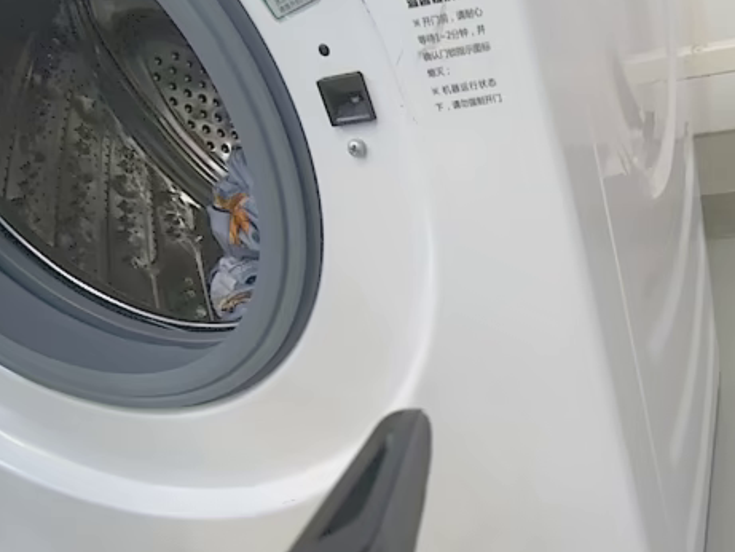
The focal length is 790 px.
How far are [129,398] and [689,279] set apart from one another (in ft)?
1.280

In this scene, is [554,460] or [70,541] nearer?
[554,460]

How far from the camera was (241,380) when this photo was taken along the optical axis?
18.53 inches

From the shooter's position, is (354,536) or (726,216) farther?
(726,216)

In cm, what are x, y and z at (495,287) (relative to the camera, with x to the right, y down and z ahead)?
(5.6, 0.6, 34.3)

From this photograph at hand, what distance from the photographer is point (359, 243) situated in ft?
1.265

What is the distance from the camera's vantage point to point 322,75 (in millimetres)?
347

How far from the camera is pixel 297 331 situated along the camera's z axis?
0.437 metres

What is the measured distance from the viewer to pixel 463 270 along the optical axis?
34.6 centimetres

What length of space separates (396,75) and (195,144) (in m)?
0.445

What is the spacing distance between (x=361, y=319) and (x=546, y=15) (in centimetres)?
18.3

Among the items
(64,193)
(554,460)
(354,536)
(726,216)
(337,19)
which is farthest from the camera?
(726,216)

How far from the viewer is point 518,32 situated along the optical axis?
11.13 inches

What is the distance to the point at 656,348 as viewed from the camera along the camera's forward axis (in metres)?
0.425

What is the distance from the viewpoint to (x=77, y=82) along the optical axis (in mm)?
720

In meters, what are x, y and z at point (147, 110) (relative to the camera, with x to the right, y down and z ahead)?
(-0.182, -0.141, 0.740)

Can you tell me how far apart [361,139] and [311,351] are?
5.24 inches

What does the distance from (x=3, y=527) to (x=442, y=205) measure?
1.522 feet

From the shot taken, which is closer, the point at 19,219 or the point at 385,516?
the point at 385,516

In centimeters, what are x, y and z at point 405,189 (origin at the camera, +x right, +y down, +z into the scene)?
(1.8, -3.8, 35.6)

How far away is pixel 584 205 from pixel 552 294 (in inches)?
1.62

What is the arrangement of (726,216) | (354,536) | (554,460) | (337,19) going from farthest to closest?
(726,216) → (554,460) → (337,19) → (354,536)

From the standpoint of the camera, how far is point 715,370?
0.695 meters
